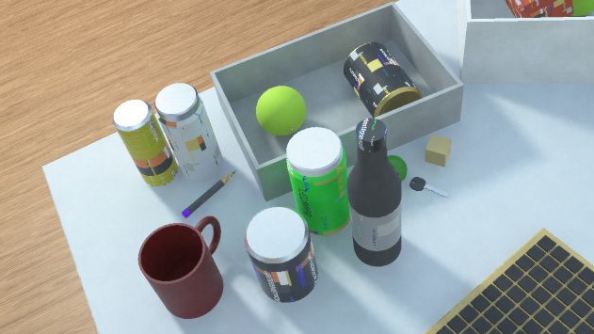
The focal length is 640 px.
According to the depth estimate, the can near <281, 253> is 70.1cm from the camera.
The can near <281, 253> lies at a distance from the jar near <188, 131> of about 22.1cm.
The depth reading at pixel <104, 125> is 187.7cm.
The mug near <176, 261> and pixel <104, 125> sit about 116.4cm from each other.
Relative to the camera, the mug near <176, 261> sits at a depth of 81.7cm.
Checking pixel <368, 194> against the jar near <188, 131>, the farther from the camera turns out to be the jar near <188, 131>.
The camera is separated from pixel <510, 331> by 71.3cm.
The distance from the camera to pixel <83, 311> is 152.3cm.
